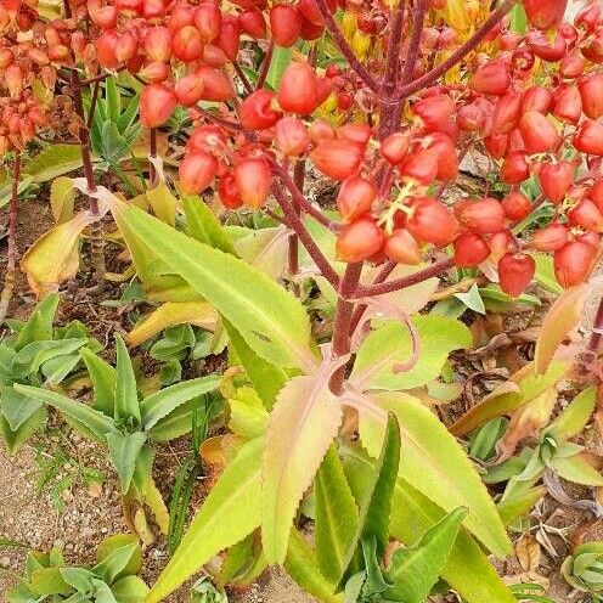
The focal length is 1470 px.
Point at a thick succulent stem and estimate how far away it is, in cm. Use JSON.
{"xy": [344, 322], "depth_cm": 97.6}
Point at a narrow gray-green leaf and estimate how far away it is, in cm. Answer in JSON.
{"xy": [378, 495], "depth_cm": 92.4}
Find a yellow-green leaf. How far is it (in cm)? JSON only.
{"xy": [229, 291], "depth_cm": 99.2}
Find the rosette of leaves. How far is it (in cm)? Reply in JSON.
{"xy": [130, 426], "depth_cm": 116.4}
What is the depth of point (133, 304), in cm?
134.1
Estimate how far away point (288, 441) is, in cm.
92.5
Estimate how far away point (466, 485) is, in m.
0.980
